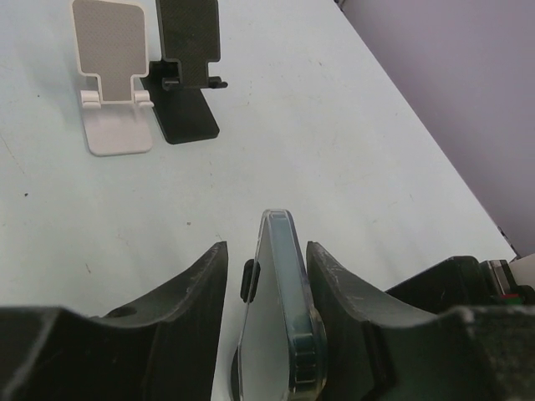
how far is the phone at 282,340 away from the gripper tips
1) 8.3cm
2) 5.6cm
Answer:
2
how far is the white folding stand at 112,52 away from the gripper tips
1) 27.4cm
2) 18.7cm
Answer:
1
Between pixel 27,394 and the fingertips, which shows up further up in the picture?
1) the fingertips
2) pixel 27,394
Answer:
1
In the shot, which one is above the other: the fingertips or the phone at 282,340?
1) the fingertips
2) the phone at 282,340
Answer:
1
